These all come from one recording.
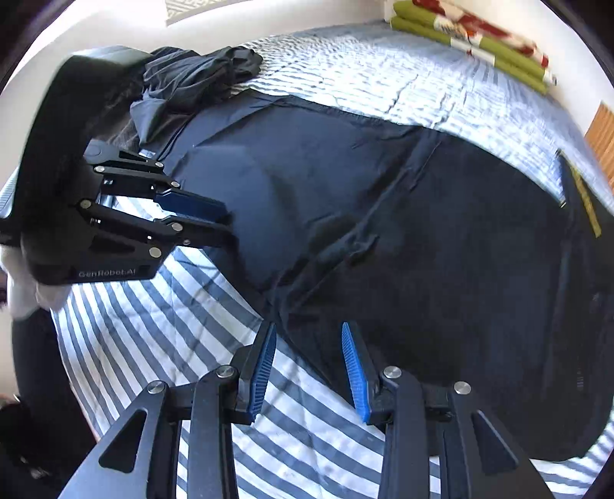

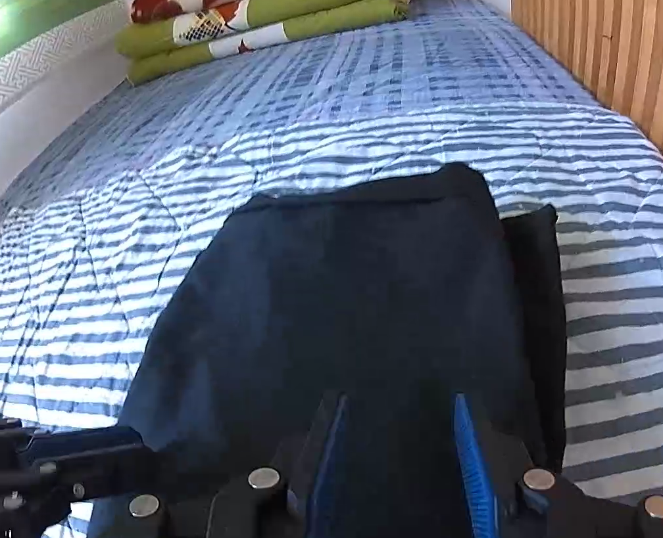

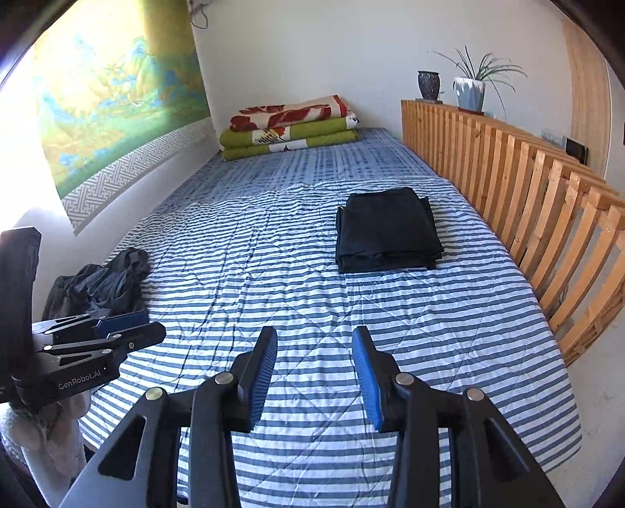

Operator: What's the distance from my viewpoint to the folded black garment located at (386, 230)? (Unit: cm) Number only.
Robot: 49.0
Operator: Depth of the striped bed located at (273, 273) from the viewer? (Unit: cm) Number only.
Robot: 52.3
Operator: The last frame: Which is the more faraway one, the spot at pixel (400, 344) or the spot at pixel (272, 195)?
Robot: spot at pixel (272, 195)
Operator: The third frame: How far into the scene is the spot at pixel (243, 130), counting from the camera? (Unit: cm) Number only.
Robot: 128.8
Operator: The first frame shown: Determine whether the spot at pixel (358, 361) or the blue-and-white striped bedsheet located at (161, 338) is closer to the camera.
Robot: spot at pixel (358, 361)
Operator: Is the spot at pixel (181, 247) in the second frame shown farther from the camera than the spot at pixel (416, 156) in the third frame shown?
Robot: No
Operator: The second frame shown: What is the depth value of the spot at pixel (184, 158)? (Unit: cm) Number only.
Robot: 50.1
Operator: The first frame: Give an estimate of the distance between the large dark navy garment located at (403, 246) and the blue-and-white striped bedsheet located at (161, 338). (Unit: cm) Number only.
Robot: 20.6
